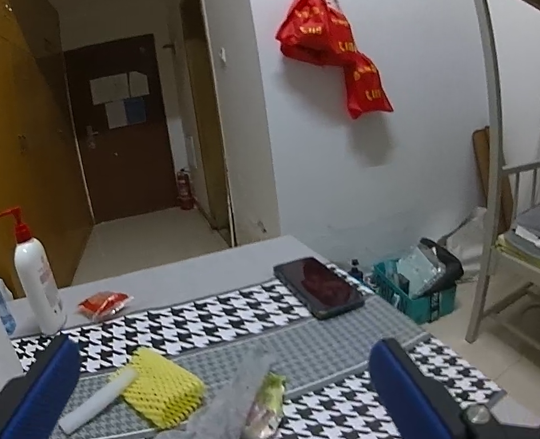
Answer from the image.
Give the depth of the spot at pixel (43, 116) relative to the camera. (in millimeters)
2221 millimeters
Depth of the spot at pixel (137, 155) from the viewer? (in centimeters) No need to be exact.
366 centimeters
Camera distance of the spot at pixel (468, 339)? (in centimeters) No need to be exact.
133 centimeters
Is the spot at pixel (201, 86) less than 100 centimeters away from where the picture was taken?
nope
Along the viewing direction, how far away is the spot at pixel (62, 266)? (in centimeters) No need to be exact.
212 centimeters
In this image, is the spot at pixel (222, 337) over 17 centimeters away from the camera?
yep
